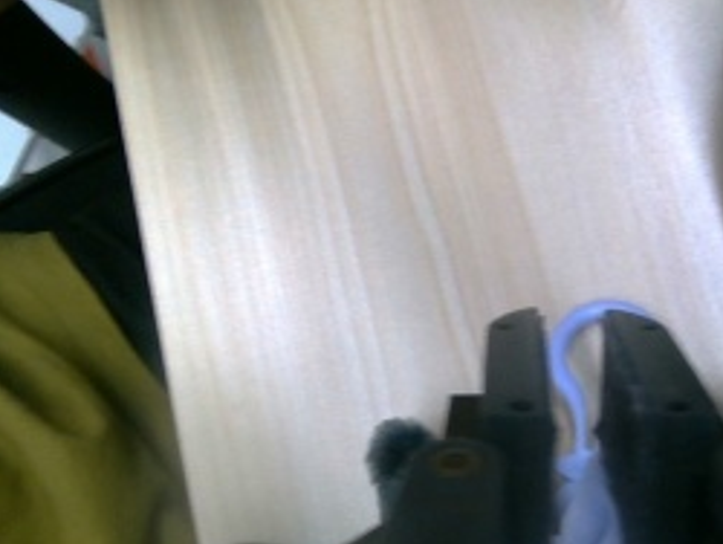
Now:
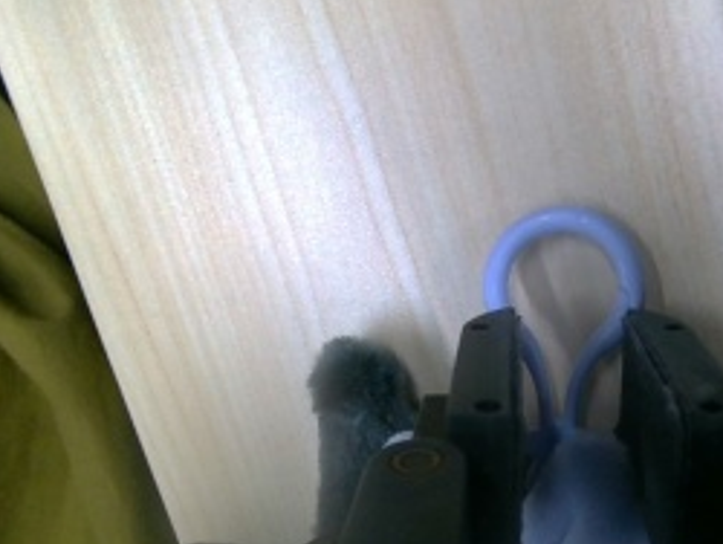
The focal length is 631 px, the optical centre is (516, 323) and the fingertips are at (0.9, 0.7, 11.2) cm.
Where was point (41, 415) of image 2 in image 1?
[40, 541]
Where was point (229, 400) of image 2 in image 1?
[294, 476]
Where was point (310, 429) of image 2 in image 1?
[369, 500]
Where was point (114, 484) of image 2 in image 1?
out of view
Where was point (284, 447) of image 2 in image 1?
[343, 516]
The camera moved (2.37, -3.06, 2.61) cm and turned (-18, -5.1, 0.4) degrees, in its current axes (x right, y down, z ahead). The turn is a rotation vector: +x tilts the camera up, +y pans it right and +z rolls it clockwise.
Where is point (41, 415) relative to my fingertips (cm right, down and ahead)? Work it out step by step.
In image 1: (40, 541)
Lens distortion: small
Corrected for the turn = (40, 541) rotated by (18, 5.1, -0.4) degrees = (146, 331)
Disparity in x = 146 - 41 = 105 px
Pixels from centre = 146 - 516 = -370 px
Depth = (focal length * move right - pixels from centre * move ahead) / disparity = (631 * 2.37 - (-370) * 2.61) / 105 = (1495.47 - (-965.7)) / 105 = 2461.17 / 105 = 23.4 cm
Right of the camera: about -17.8 cm
Down from the camera: about 3.5 cm
Offset = (right, down, depth) - fingertips = (-17.8, 3.5, 23.4) - (0.9, 0.7, 11.2) = (-18.7, 2.8, 12.2) cm
If I closed now, would that point be between the fingertips? no
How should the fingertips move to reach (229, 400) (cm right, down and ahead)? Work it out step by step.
In image 1: (294, 476)
Lens distortion: small
Corrected for the turn = (294, 476) rotated by (18, 5.1, -0.4) degrees = (361, 275)
Disparity in x = 361 - 229 = 132 px
Pixels from centre = 361 - 516 = -155 px
Depth = (focal length * move right - pixels from centre * move ahead) / disparity = (631 * 2.37 - (-155) * 2.61) / 132 = (1495.47 - (-404.55)) / 132 = 1900.02 / 132 = 14.4 cm
Right of the camera = (x - centre x) * depth / focal length = (229 - 516) * 14.4 / 631 = -6.5 cm
Down from the camera = (y - centre y) * depth / focal length = (400 - 323) * 14.4 / 631 = 1.8 cm
Offset = (right, down, depth) - fingertips = (-6.5, 1.8, 14.4) - (0.9, 0.7, 11.2) = (-7.4, 1.1, 3.2) cm
If I closed now, would that point be between the fingertips? no
